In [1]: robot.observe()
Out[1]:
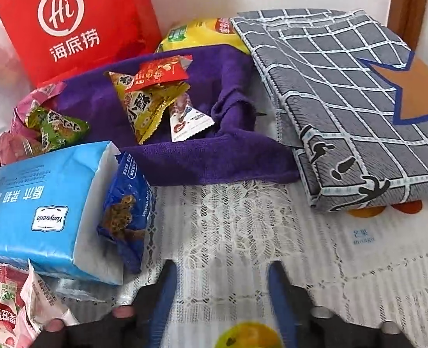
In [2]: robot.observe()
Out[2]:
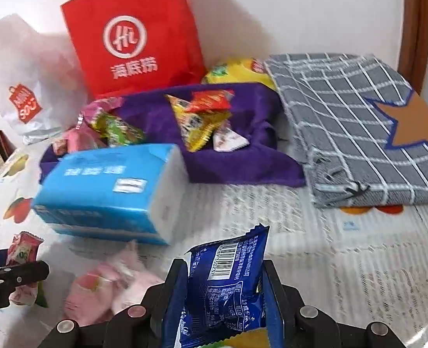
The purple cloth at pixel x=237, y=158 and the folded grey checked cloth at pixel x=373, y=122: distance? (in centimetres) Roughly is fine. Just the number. 22
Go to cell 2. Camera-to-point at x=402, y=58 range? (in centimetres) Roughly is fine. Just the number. 38
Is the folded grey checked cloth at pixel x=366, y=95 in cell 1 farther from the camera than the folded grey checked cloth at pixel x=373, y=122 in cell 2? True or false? false
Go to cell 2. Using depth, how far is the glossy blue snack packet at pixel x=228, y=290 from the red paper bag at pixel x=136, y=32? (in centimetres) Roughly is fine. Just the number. 42
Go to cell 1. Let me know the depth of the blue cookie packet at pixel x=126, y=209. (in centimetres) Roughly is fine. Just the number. 13
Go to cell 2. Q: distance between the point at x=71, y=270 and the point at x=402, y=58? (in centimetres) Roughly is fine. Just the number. 71
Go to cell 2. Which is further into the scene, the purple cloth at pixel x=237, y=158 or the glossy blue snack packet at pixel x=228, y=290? purple cloth
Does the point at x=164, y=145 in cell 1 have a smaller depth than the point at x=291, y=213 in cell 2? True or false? true
